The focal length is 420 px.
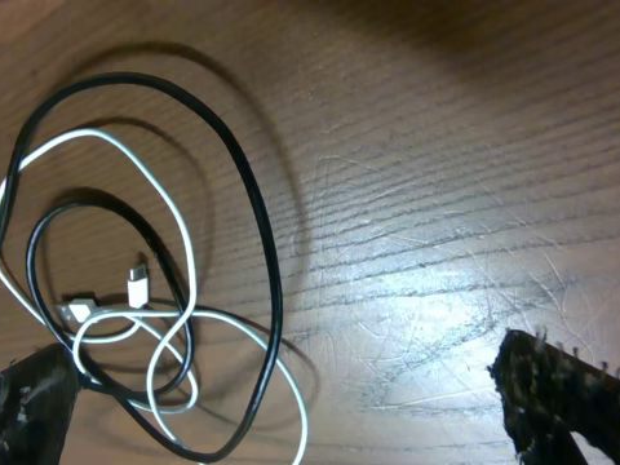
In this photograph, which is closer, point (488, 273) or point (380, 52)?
point (380, 52)

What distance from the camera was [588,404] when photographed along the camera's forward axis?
7.4 centimetres

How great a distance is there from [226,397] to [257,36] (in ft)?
0.604

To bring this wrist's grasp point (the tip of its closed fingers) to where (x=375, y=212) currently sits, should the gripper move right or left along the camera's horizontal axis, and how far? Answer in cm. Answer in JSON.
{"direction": "right", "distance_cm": 3.5}

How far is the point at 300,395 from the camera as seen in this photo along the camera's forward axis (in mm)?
205

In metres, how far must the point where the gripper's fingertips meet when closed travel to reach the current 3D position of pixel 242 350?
0.129

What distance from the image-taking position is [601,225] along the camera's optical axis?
0.162 meters

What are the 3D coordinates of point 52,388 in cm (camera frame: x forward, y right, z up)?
(8.2, -5.3, -3.2)

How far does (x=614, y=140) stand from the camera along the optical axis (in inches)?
5.96

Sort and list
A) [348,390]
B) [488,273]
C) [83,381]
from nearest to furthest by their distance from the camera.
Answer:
[488,273]
[348,390]
[83,381]

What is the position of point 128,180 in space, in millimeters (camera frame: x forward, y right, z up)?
(194, -87, 25)

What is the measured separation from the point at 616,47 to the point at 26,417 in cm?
19.1

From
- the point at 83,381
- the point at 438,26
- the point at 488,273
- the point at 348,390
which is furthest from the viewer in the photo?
the point at 83,381

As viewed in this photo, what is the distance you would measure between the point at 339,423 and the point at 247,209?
123 mm

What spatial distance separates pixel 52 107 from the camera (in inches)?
7.37

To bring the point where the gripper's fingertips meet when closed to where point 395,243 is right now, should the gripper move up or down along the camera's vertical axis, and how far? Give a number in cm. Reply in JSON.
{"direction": "up", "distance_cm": 3.0}

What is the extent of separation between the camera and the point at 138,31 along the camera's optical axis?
16.7 centimetres

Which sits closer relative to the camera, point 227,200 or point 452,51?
point 452,51

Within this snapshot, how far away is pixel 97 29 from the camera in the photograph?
0.558 feet

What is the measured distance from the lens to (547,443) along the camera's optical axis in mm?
84

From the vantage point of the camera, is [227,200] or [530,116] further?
[227,200]

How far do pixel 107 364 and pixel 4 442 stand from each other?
0.190 meters

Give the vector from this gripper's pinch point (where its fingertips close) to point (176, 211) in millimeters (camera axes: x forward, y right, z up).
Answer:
(74, -47, 43)

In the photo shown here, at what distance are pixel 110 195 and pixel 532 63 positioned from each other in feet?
0.607

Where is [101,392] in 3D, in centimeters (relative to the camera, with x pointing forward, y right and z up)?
(24.7, -12.8, -9.8)

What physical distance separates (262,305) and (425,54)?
0.423ft

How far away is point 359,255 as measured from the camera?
7.28 inches
